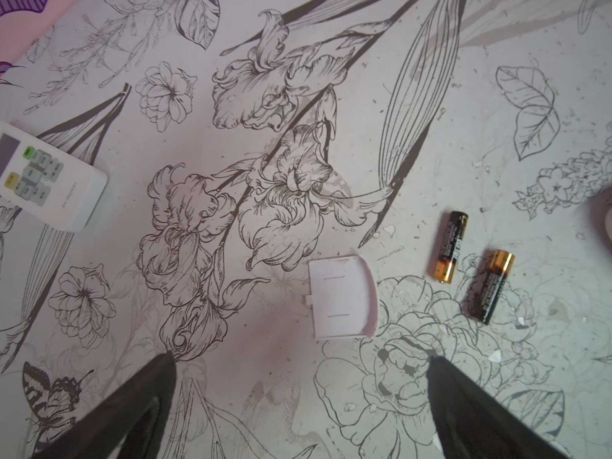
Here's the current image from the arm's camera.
I'd like the distance from the camera to the surface at 297,100. Reply in plain English. The scene depth at the surface at 297,100 is 20.5 cm.
I'd like the distance from the camera to the surface at 527,337. Reply in plain English. The scene depth at the surface at 527,337 is 15.8 cm.
I'd like the distance from the camera to the surface at 57,66. Reply in plain English. The scene depth at the surface at 57,66 is 25.1 cm.
I'd like the distance from the camera to the surface at 334,102. Reply in plain English. The scene depth at the surface at 334,102 is 20.0 cm.
I'd like the distance from the camera to the surface at 432,152. Reply in plain English. The scene depth at the surface at 432,152 is 18.3 cm.
I'd like the distance from the camera to the surface at 341,195. Reply in plain English. The scene depth at the surface at 341,195 is 18.7 cm.
What is the depth value of the surface at 282,295? Reply in plain English. The depth of the surface at 282,295 is 18.2 cm.
Distance from the surface at 527,337 to the surface at 297,100? Reply in plain English. Measured in 3D, the distance from the surface at 297,100 to the surface at 527,337 is 21.5 cm.
